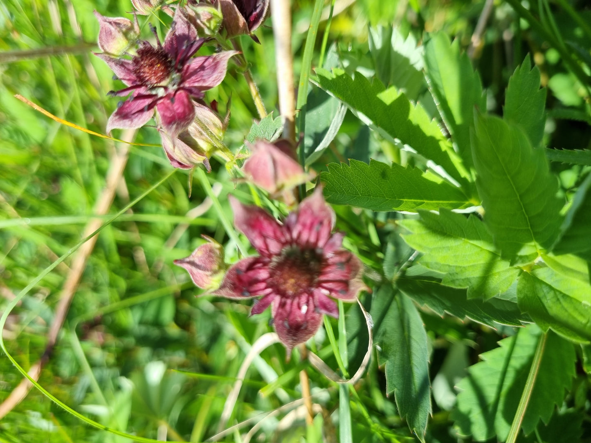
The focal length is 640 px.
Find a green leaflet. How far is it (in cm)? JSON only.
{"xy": [387, 188], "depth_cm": 18.9}
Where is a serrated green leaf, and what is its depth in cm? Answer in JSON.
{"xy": [394, 117], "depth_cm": 20.0}
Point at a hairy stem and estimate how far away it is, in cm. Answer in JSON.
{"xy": [250, 81], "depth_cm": 20.3}
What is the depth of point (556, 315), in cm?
17.9
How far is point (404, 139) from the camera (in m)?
0.201
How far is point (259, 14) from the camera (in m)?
0.189
